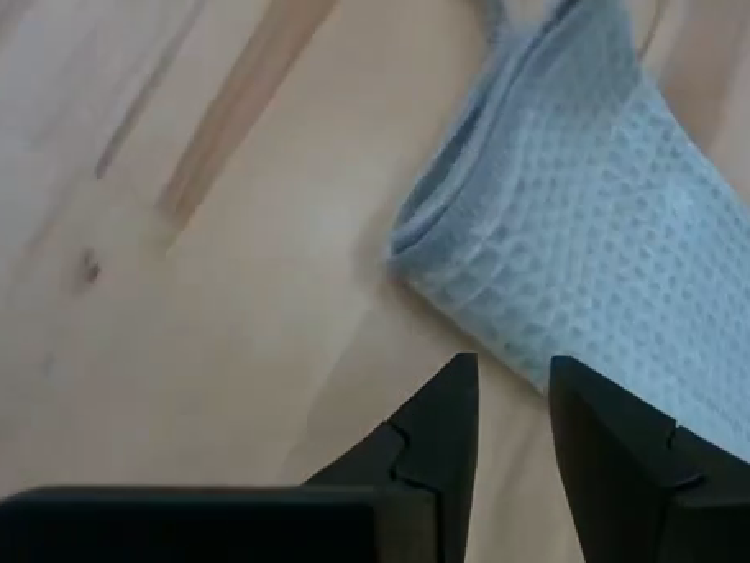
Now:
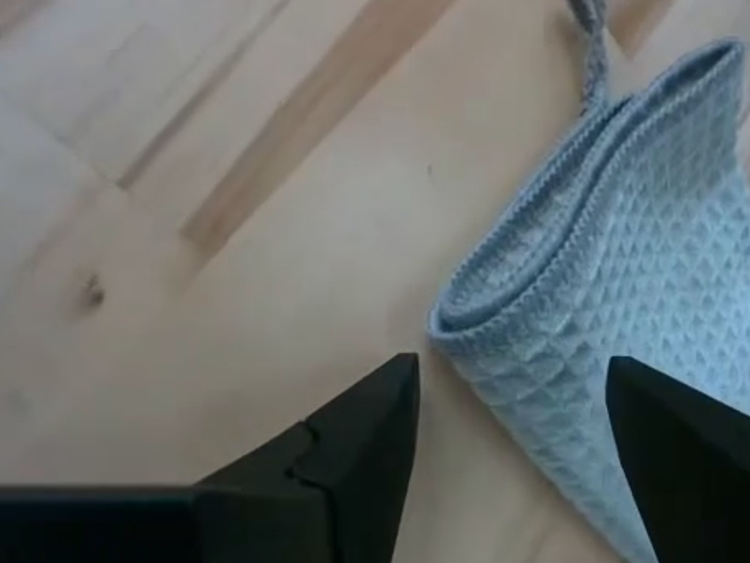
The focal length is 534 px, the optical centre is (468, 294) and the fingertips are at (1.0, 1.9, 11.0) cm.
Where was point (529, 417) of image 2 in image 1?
[486, 316]
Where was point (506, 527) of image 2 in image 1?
[491, 435]
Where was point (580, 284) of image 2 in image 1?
[501, 191]
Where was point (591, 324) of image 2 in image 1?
[523, 226]
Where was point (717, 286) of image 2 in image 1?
[648, 188]
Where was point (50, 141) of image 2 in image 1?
[29, 146]
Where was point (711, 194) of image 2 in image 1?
[625, 105]
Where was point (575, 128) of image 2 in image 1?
[487, 64]
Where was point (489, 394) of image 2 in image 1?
[446, 304]
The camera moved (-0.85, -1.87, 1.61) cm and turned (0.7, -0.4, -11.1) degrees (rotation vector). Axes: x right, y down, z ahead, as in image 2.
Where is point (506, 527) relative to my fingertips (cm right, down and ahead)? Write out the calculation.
Match in image 1: (491, 435)
Lens distortion: small
Corrected for the turn = (491, 435) rotated by (-0.7, 0.4, 11.1) degrees = (466, 444)
Parallax in y = 444 - 527 = -83 px
Pixels from centre = 444 - 294 = 150 px
Depth = (focal length · move down - pixels from centre · move ahead) / parallax = (534 · (-1.87) - 150 · 1.61) / (-83) = (-998.58 - 241.5) / (-83) = -1240.08 / (-83) = 14.9 cm
Right of the camera = (x - centre x) · depth / focal length = (506 - 468) · 14.9 / 534 = 1.1 cm
Down from the camera = (y - centre y) · depth / focal length = (527 - 294) · 14.9 / 534 = 6.5 cm
Offset = (right, down, depth) - fingertips = (1.1, 6.5, 14.9) - (1.0, 1.9, 11.0) = (0.1, 4.6, 3.9) cm
Between the fingers? no
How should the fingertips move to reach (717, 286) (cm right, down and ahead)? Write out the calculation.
Match in image 1: (648, 188)
Lens distortion: small
Corrected for the turn = (648, 188) rotated by (-0.7, 0.4, 11.1) degrees = (668, 231)
Parallax in y = 231 - 286 = -55 px
Pixels from centre = 231 - 294 = -63 px
Depth = (focal length · move down - pixels from centre · move ahead) / parallax = (534 · (-1.87) - (-63) · 1.61) / (-55) = (-998.58 - (-101.43)) / (-55) = -897.15 / (-55) = 16.3 cm
Right of the camera = (x - centre x) · depth / focal length = (717 - 468) · 16.3 / 534 = 7.6 cm
Down from the camera = (y - centre y) · depth / focal length = (286 - 294) · 16.3 / 534 = -0.2 cm
Offset = (right, down, depth) - fingertips = (7.6, -0.2, 16.3) - (1.0, 1.9, 11.0) = (6.6, -2.1, 5.3) cm
Between the fingers? no
